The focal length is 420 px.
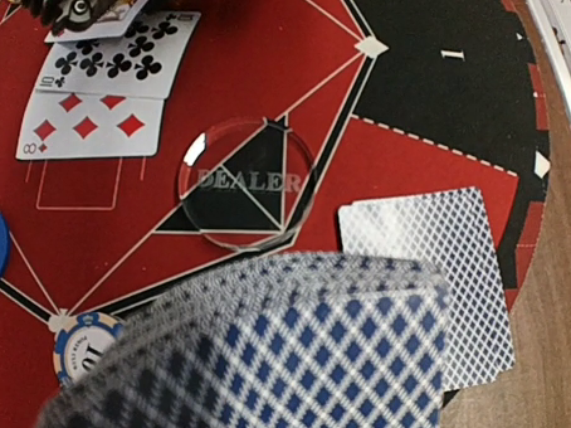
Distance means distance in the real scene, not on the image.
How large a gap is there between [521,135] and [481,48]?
0.185 ft

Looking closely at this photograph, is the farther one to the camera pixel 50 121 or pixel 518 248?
pixel 50 121

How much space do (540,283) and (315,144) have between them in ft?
0.414

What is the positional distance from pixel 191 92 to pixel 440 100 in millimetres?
125

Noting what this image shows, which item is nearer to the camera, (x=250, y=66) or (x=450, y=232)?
(x=450, y=232)

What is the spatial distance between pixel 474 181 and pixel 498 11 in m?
0.121

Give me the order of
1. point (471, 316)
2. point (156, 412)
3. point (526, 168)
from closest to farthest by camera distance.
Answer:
point (156, 412), point (471, 316), point (526, 168)

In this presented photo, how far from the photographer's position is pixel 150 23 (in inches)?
8.44

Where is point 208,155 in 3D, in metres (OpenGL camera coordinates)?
(-0.035, 0.027, -0.190)

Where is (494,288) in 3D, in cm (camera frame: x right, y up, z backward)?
(9.1, -3.2, -16.6)

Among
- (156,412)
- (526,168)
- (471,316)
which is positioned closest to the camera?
(156,412)

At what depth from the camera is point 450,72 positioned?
0.667 feet

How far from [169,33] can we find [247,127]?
0.076 m

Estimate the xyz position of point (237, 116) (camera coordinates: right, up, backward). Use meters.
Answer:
(-0.023, 0.047, -0.198)

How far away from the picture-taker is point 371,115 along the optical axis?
19.7cm

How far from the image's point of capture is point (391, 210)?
180mm

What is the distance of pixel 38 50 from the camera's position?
0.720 ft

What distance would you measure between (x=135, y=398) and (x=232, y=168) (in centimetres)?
15.5

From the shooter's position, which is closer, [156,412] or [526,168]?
[156,412]

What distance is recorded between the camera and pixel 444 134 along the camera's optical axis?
0.633 ft

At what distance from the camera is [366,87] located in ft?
0.660

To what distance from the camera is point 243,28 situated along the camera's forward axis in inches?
8.45

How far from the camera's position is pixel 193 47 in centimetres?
21.2
